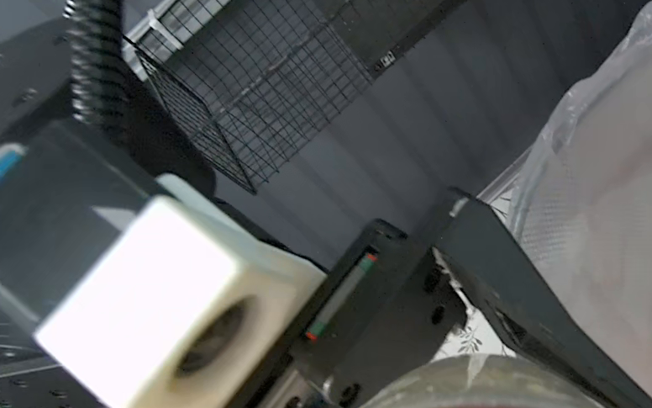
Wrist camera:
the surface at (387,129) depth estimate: 73.2 cm
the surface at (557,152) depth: 30.5 cm
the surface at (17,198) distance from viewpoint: 10.2 cm
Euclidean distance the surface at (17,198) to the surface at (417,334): 9.4 cm
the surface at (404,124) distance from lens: 73.4 cm
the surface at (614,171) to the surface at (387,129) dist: 43.0 cm
